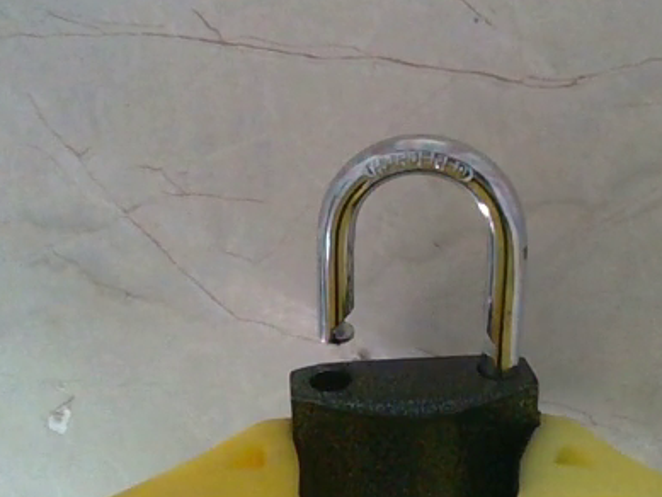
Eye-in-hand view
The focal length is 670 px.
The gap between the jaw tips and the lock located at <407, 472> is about 0.6 in.
